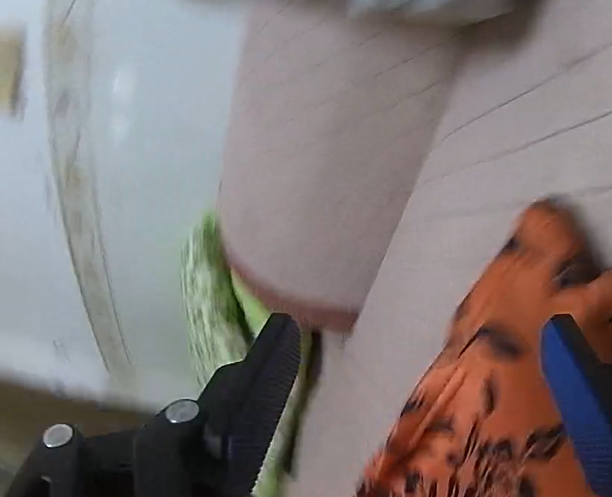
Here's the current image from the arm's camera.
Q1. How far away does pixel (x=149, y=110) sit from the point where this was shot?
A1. Roughly 77.6 centimetres.

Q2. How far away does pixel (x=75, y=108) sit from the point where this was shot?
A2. Roughly 77.2 centimetres.

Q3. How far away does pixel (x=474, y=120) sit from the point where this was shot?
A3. Roughly 35.0 centimetres.

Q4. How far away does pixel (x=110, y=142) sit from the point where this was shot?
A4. Roughly 82.4 centimetres.

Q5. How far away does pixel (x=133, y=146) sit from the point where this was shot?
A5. Roughly 83.0 centimetres.

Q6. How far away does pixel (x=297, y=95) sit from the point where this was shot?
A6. Roughly 44.5 centimetres.

